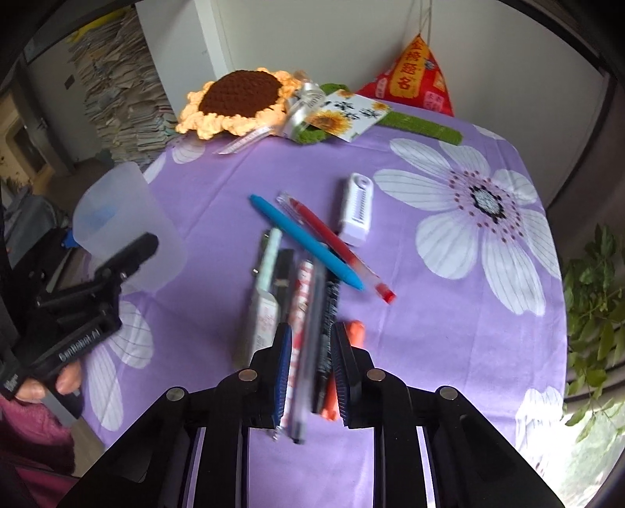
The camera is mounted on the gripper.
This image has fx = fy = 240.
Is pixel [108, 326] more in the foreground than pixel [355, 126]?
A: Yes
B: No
A
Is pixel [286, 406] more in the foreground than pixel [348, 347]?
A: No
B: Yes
A
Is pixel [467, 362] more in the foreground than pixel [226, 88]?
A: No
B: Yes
B
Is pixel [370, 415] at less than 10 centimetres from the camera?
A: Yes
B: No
A
